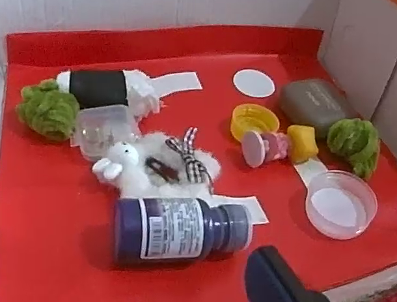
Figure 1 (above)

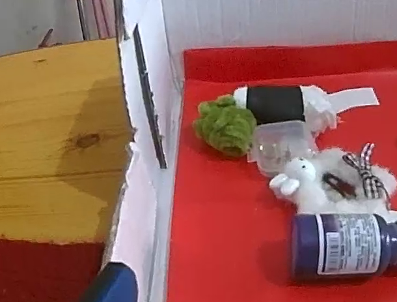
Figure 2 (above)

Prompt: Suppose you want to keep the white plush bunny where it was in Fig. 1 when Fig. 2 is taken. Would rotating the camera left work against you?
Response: Yes.

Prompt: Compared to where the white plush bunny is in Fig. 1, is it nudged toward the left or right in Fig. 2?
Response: Right.

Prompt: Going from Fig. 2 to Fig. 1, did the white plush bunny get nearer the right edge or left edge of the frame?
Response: Left edge.

